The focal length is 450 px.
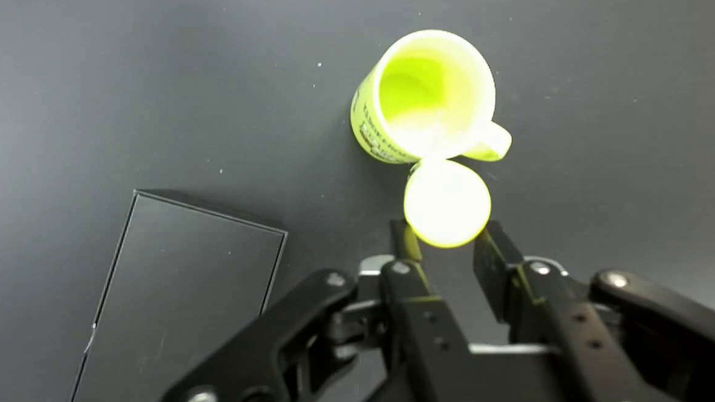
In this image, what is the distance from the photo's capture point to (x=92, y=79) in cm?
34.6

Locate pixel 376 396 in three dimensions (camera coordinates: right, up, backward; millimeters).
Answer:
(4, -37, -85)

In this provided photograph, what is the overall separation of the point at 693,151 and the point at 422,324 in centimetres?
49.8

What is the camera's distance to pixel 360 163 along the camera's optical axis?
390 millimetres

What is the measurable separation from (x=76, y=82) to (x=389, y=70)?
0.242 metres

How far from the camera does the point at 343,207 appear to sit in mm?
389

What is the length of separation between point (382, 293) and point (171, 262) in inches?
8.33

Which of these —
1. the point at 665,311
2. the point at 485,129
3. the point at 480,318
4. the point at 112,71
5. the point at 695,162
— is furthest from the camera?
the point at 695,162

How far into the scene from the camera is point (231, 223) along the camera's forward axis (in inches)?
11.71

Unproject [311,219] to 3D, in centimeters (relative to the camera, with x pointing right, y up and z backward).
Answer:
(-3.9, -1.6, -38.4)

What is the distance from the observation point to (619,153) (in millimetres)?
440

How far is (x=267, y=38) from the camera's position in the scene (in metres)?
0.369

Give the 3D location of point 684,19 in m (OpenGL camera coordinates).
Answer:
(0.330, 0.183, -0.447)

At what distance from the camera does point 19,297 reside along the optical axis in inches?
13.63

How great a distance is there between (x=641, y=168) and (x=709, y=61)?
0.444 ft

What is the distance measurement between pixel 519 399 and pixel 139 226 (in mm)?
265

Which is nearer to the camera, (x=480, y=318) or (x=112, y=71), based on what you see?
(x=112, y=71)

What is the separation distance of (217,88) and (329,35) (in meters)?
0.103

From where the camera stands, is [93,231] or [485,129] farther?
[93,231]

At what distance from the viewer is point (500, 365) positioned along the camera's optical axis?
0.092 metres

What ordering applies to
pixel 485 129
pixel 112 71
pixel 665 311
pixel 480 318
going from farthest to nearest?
1. pixel 480 318
2. pixel 112 71
3. pixel 485 129
4. pixel 665 311

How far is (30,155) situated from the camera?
13.45 inches
